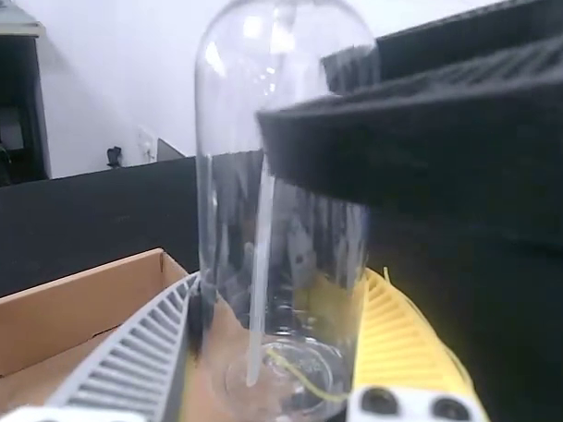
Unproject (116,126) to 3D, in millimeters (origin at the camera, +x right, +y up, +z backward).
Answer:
(-666, 339, -1679)

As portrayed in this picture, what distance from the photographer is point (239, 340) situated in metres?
0.105

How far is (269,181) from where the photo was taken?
3.71 inches

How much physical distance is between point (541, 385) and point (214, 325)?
0.319m

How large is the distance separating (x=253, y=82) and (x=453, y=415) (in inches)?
2.93

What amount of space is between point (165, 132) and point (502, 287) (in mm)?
1187

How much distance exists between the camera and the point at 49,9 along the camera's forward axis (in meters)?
1.430

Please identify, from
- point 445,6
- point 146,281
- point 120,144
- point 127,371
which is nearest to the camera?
point 127,371

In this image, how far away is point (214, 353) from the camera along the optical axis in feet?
0.357

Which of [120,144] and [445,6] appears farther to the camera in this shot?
[120,144]

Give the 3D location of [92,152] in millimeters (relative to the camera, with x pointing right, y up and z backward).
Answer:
(-756, 234, -1672)

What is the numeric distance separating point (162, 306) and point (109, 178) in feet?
1.458

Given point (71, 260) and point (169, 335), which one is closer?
point (169, 335)

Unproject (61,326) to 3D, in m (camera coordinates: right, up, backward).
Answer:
(-0.140, -0.074, -0.266)

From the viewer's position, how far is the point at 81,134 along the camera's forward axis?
1617 mm

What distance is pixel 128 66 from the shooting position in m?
1.446

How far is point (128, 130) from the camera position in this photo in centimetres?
162.4

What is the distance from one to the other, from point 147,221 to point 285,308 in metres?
0.362

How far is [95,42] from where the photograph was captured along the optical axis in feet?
4.887

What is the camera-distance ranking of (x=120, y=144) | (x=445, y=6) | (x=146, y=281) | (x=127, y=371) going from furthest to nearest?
(x=120, y=144) → (x=445, y=6) → (x=146, y=281) → (x=127, y=371)

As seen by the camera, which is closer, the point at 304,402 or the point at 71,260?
the point at 304,402

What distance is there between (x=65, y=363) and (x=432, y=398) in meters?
0.259

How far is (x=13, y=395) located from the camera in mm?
239
